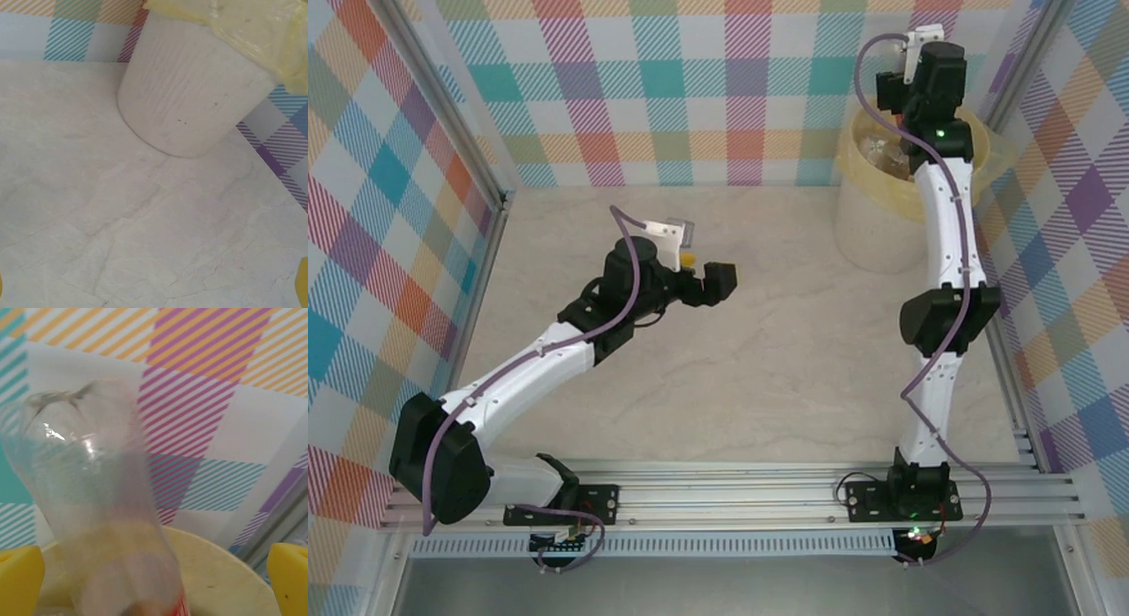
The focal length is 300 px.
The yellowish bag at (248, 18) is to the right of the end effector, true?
yes
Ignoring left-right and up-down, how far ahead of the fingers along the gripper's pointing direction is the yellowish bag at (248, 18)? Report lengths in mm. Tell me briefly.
Roughly 307 mm ahead of the tips.
